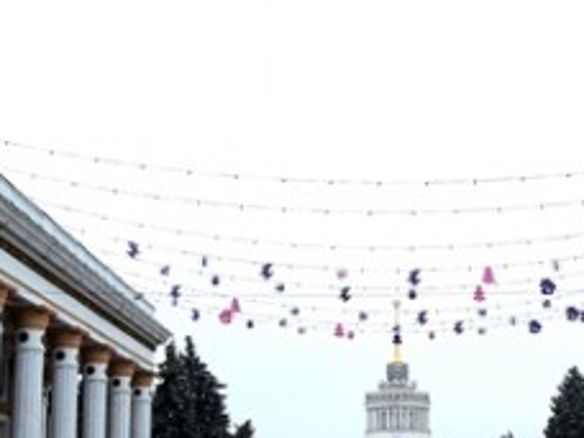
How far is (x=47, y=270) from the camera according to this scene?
31232 mm

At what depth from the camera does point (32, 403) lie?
30676 mm

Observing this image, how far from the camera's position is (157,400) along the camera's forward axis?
75279 mm

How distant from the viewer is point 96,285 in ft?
118

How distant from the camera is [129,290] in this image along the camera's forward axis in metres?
42.2

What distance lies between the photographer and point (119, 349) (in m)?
40.8

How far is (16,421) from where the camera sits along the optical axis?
30.8 metres

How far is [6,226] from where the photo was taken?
27197 mm
